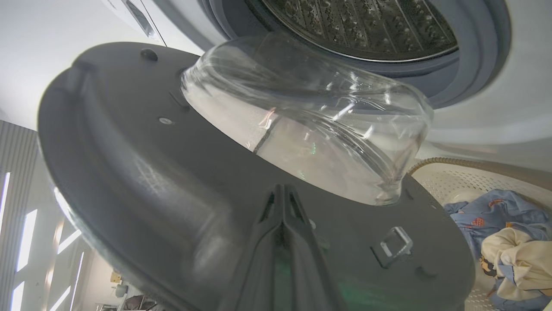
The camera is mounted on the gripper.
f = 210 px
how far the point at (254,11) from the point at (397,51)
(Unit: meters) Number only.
0.242
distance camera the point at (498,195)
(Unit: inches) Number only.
14.6
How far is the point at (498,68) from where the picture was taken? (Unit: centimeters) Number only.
17.1
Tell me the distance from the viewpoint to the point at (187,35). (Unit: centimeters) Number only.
36.3
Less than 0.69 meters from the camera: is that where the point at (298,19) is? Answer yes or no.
yes
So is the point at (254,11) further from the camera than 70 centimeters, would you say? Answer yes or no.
no
